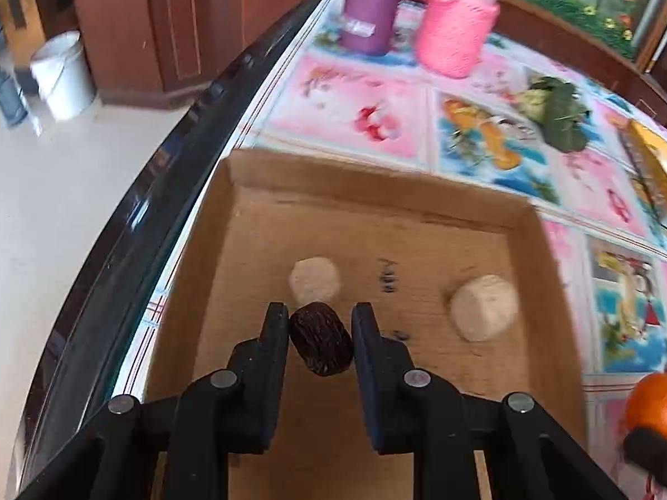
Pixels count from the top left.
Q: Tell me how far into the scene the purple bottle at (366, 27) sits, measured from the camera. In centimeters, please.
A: 33.0 centimeters or so.
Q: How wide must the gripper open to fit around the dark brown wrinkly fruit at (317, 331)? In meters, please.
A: That'd be about 0.019 meters.
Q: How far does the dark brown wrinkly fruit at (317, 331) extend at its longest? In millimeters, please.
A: It measures roughly 28 millimeters.
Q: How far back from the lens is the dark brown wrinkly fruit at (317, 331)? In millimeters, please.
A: 117 millimeters, roughly.
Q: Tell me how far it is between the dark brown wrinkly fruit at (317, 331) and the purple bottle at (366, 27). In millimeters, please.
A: Close to 334 millimeters.
